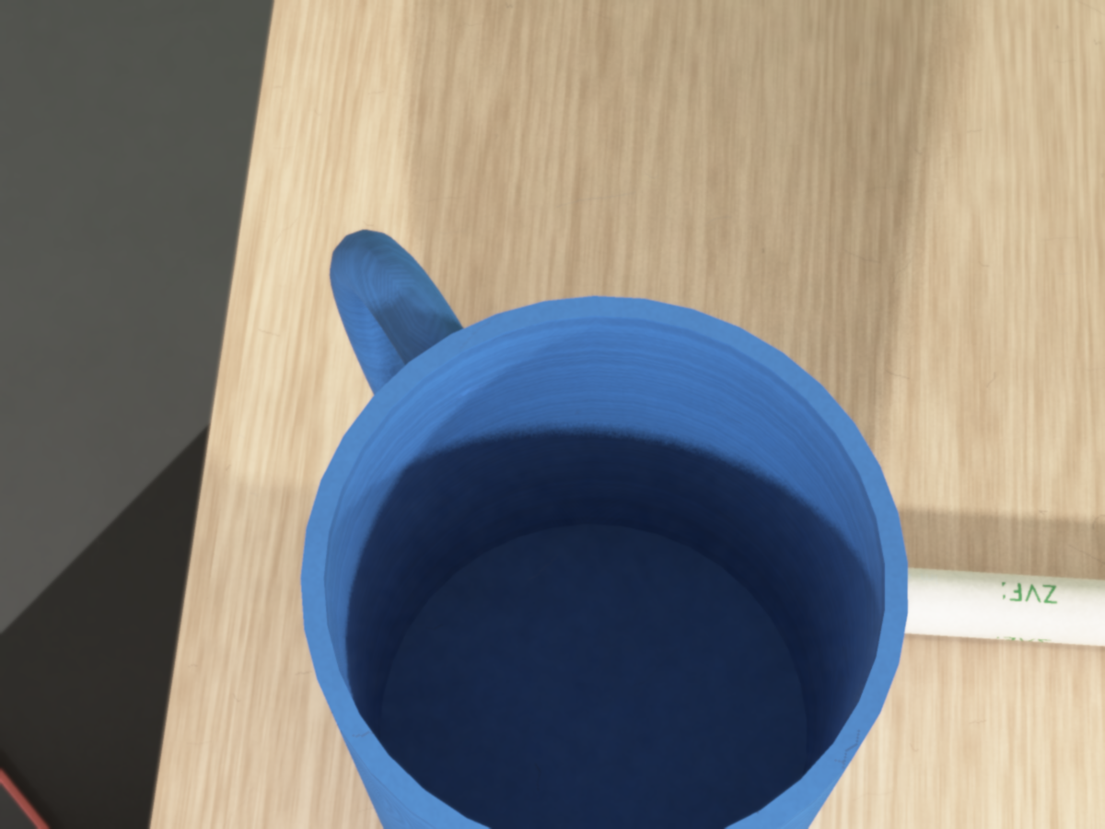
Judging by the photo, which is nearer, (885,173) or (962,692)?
(962,692)

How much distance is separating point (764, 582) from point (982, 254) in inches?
3.33

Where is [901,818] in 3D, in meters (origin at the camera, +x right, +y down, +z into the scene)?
(0.059, 0.068, 0.336)

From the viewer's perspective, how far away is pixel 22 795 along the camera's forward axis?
0.590m

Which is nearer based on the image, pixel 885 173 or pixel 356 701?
pixel 356 701

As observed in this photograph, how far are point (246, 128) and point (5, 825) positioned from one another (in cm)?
24.4

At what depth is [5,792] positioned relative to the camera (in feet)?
1.917

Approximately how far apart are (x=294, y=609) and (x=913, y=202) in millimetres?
140

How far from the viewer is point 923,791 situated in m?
0.337

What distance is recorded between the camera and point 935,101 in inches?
15.28

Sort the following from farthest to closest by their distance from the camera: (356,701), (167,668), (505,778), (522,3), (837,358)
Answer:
1. (167,668)
2. (522,3)
3. (837,358)
4. (505,778)
5. (356,701)

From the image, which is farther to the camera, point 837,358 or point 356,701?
point 837,358

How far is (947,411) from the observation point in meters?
0.364

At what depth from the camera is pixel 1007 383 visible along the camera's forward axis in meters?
0.366

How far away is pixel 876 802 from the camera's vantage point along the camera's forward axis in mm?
337

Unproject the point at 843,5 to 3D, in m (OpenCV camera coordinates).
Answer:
(0.058, -0.082, 0.396)

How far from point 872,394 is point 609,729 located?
80 millimetres

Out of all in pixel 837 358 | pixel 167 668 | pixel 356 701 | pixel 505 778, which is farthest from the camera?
pixel 167 668

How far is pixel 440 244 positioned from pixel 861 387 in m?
0.083

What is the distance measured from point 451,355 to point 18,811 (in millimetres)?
366

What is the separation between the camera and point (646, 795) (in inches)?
13.12

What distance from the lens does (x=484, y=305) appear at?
37.2 cm

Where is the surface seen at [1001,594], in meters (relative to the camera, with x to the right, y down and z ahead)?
(0.076, 0.031, 0.339)
